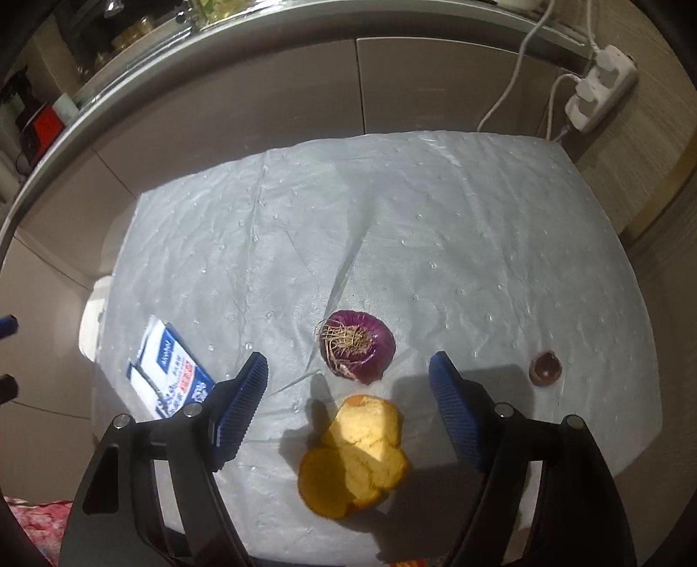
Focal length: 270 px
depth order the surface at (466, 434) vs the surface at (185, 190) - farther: surface at (185, 190)
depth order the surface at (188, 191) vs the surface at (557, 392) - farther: surface at (188, 191)
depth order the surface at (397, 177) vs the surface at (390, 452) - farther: surface at (397, 177)
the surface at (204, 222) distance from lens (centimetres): 23.6
